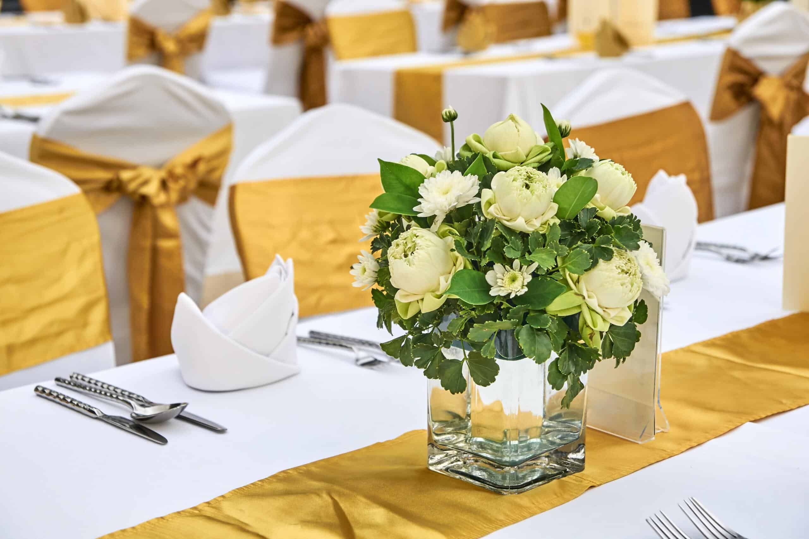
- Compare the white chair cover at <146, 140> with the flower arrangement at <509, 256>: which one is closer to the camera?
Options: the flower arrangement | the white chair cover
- the flower arrangement
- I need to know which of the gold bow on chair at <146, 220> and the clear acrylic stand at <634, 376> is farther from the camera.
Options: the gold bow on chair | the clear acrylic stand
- the gold bow on chair
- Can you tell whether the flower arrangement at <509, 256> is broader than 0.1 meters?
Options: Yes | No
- Yes
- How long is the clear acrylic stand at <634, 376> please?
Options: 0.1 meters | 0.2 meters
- 0.2 meters
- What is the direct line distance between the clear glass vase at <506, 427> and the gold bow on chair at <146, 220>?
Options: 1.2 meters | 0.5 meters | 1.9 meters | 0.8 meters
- 1.2 meters
